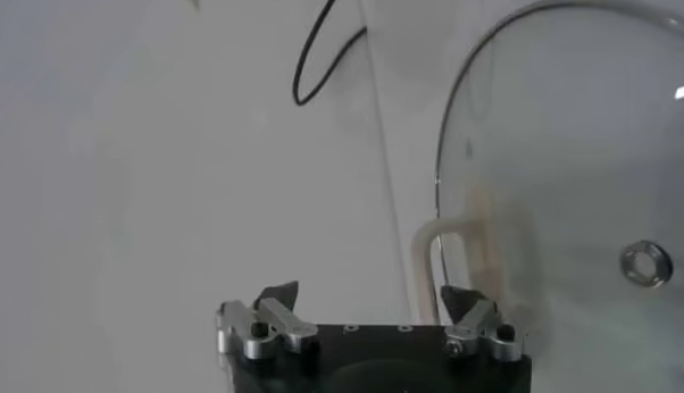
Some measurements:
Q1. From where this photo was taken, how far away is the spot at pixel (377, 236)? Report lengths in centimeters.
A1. Approximately 53.4 centimeters.

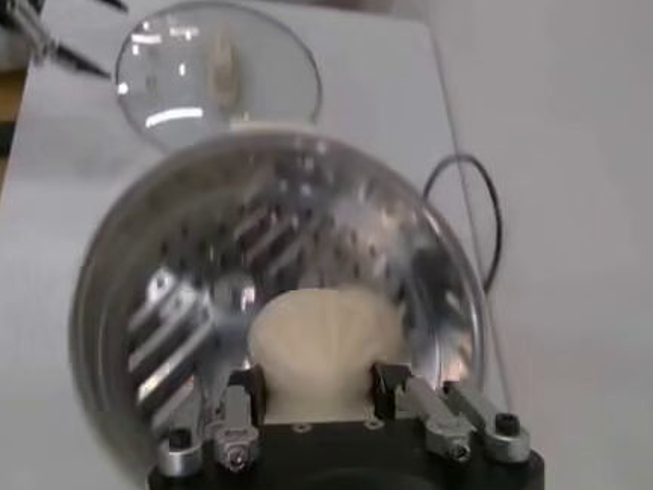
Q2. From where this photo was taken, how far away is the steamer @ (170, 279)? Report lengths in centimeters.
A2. Approximately 41.5 centimeters.

